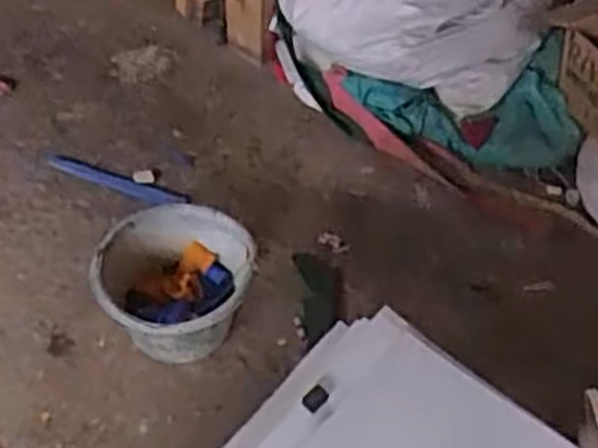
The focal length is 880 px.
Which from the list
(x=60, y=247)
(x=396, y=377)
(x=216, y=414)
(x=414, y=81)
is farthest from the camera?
(x=414, y=81)

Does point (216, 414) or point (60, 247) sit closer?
point (216, 414)

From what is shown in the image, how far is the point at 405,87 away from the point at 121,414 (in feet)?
2.708

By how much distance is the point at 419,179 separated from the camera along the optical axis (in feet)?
5.840

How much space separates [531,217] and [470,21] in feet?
1.340

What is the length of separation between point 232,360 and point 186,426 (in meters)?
0.127

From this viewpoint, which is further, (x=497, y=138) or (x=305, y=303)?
(x=497, y=138)

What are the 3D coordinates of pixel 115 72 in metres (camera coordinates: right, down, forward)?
(-0.374, -0.317, 1.889)

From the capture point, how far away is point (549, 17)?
1747 mm

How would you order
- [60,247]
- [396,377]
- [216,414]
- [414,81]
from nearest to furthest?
[396,377], [216,414], [60,247], [414,81]

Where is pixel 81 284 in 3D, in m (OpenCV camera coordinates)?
(-0.356, 0.100, 1.519)

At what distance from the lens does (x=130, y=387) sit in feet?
4.670

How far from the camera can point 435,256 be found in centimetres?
158.5

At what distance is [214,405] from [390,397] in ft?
1.577

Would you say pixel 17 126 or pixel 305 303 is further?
pixel 17 126

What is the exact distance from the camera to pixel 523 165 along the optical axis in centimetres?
171.1

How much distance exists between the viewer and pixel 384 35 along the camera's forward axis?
1707 millimetres

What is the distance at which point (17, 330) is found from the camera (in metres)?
1.483

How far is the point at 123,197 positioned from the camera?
1.672 m

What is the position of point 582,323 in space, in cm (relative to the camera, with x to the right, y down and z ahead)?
(55.3, 19.3, 167.2)

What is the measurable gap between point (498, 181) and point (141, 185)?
69.1cm

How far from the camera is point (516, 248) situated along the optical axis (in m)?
1.716

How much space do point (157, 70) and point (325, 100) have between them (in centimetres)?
35.9
